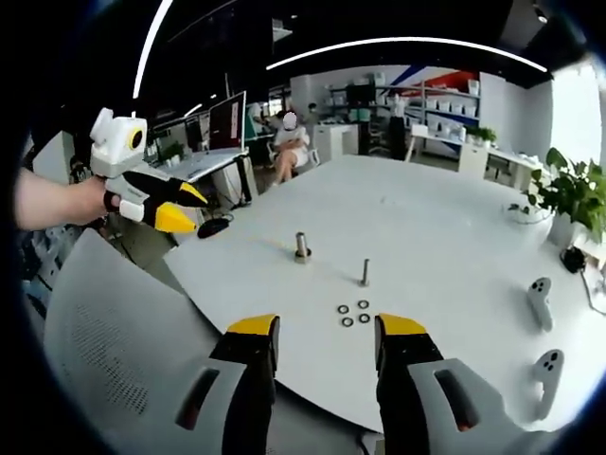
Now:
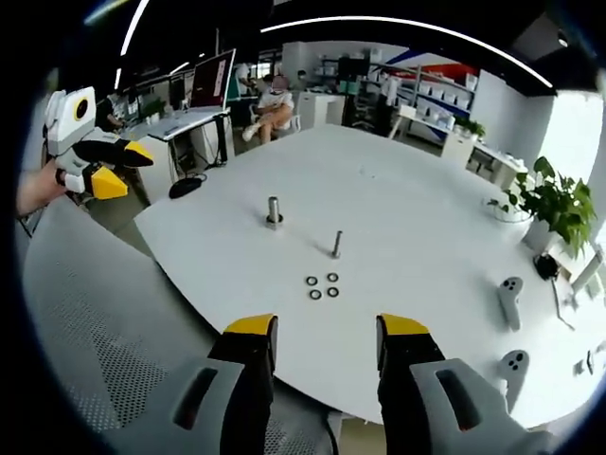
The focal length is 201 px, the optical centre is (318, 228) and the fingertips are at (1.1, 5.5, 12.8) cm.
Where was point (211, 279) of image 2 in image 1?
[245, 313]
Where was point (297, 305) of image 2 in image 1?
[329, 332]
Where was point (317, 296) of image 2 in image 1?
[349, 324]
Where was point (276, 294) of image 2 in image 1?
[308, 323]
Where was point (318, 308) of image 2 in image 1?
[350, 334]
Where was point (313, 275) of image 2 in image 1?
[345, 303]
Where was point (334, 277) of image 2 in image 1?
[365, 304]
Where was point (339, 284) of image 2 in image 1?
[370, 310]
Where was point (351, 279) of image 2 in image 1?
[382, 304]
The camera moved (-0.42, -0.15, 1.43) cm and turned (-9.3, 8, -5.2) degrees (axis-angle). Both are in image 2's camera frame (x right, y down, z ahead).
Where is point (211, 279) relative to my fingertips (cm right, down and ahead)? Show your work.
Match in image 1: (245, 313)
Lens distortion: too large to triangulate
Depth by eye ≈ 28.9 cm
Right of the camera ≈ -17.5 cm
Down from the camera ≈ 8.3 cm
From the fingertips = (right, down, depth) - fingertips = (-17.5, 8.3, 28.9) - (1.1, 5.5, 12.8) = (-18.6, 2.8, 16.1) cm
Would the fingertips close on that exact spot? no
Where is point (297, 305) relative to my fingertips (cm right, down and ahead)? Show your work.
Match in image 1: (329, 332)
Lens distortion: too large to triangulate
Depth by eye ≈ 27.4 cm
Right of the camera ≈ -3.0 cm
Down from the camera ≈ 11.1 cm
From the fingertips = (right, down, depth) - fingertips = (-3.0, 11.1, 27.4) - (1.1, 5.5, 12.8) = (-4.1, 5.6, 14.6) cm
Would the fingertips close on that exact spot? no
